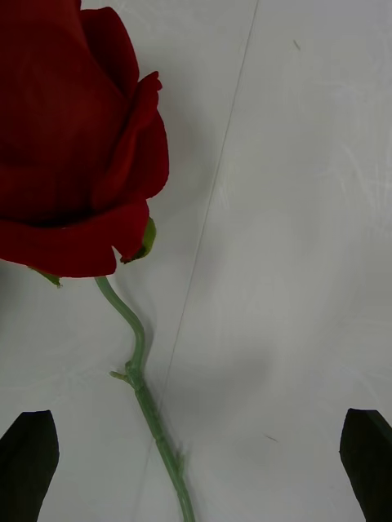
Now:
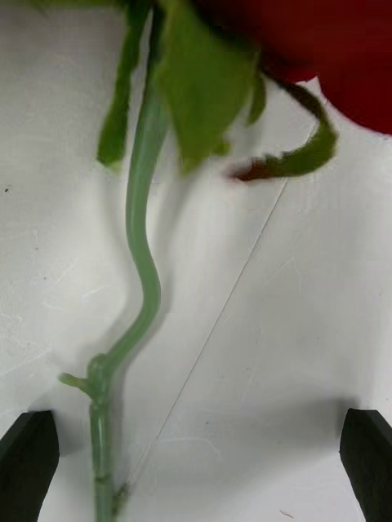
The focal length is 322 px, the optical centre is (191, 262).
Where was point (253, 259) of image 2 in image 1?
[198, 257]
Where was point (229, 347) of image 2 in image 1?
[197, 316]
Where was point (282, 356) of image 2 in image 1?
[234, 318]
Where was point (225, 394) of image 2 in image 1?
[202, 348]
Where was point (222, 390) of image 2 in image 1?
[199, 346]
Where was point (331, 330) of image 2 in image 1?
[262, 296]
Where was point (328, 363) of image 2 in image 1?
[267, 319]
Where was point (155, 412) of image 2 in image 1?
[160, 365]
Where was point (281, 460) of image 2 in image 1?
[253, 394]
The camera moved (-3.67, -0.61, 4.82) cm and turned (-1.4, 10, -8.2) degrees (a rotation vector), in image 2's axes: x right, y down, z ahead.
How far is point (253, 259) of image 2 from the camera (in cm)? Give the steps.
Match in image 1: (198, 257)
Lens distortion: small
Without the rotation = (198, 257) rotated by (1.4, -10, 8.2) degrees = (143, 246)
Parallax in x = 143 - 253 = -110 px
Pixels from centre = 143 - 191 = -48 px
Depth = (focal length × move right - pixels from centre × move ahead) / parallax = (322 × (-3.67) - (-48) × 4.82) / (-110) = (-1181.74 - (-231.36)) / (-110) = -950.38 / (-110) = 8.6 cm
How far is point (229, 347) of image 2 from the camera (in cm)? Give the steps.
Match in image 1: (197, 316)
Lens distortion: small
Without the rotation = (197, 316) rotated by (1.4, -10, 8.2) degrees = (133, 305)
Parallax in x = 133 - 229 = -96 px
Pixels from centre = 133 - 191 = -58 px
Depth = (focal length × move right - pixels from centre × move ahead) / parallax = (322 × (-3.67) - (-58) × 4.82) / (-96) = (-1181.74 - (-279.56)) / (-96) = -902.18 / (-96) = 9.4 cm
